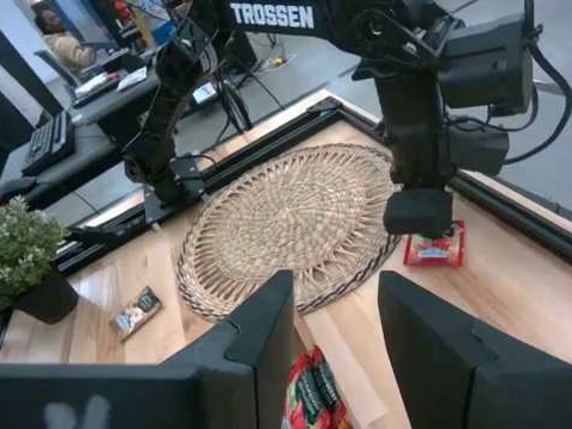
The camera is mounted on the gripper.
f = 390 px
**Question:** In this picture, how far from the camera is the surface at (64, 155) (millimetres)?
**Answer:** 1087 mm.

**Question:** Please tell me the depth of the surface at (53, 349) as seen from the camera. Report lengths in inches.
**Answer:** I'd say 23.3 in.

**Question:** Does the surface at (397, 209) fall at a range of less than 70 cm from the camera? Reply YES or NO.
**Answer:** YES.

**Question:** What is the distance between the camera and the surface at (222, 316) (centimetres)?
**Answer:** I'd estimate 49.9 cm.

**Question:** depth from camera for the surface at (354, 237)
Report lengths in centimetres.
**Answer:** Close to 50.6 cm.

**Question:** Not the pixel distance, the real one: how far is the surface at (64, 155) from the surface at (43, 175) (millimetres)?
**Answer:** approx 87 mm

